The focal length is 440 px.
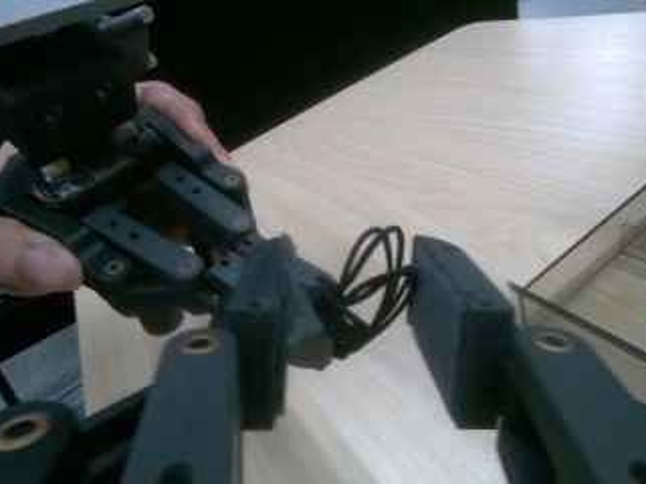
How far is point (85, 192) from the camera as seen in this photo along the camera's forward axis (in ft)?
0.490

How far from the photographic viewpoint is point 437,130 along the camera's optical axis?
0.385 m

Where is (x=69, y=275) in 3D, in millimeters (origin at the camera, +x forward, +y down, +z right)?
(135, 10, -79)

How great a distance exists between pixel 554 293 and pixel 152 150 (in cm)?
18.0

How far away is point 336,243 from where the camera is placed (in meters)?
0.304

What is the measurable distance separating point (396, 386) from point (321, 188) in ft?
0.684

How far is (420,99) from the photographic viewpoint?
1.485 feet

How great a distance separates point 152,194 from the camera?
165 mm

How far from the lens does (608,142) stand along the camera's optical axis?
0.290 m

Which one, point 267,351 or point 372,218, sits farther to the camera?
point 372,218

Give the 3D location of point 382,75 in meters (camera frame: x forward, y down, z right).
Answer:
(0.558, -0.212, 0.076)

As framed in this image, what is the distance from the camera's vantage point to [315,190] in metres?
0.374

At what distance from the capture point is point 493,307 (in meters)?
0.073

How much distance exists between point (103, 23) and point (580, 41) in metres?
0.449

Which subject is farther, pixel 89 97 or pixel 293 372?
pixel 293 372

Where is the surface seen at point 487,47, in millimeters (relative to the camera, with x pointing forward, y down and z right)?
(510, -226, 190)

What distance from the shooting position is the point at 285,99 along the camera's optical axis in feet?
2.914

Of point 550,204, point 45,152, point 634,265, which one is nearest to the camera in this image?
point 45,152

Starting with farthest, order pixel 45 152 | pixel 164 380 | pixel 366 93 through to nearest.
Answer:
pixel 366 93, pixel 45 152, pixel 164 380

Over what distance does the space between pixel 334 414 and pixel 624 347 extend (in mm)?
116

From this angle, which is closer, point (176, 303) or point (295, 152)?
point (176, 303)

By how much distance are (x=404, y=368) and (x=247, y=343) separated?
0.148 m
